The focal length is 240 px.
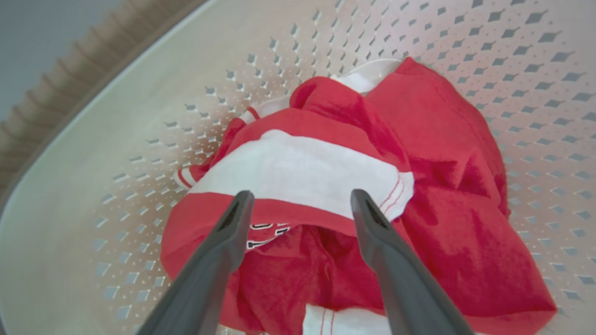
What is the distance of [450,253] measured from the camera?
0.14m

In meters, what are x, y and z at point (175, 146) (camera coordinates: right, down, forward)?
(-0.076, -0.013, 0.147)

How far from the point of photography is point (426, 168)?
155mm

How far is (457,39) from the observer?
15.9 centimetres

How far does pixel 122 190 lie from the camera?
0.432 feet

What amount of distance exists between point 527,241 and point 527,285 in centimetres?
6.3

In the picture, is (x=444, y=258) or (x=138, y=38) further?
(x=444, y=258)

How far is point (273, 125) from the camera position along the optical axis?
0.13 m

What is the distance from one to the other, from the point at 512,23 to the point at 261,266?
0.21m

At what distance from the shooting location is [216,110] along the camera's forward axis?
0.491ft

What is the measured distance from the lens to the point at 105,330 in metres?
0.11

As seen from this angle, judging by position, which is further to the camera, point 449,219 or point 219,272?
point 449,219

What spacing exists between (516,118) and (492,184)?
0.162ft

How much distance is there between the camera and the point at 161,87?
0.10 metres

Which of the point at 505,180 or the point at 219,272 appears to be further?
the point at 505,180

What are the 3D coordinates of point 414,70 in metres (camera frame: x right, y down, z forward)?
(0.093, -0.078, 0.193)
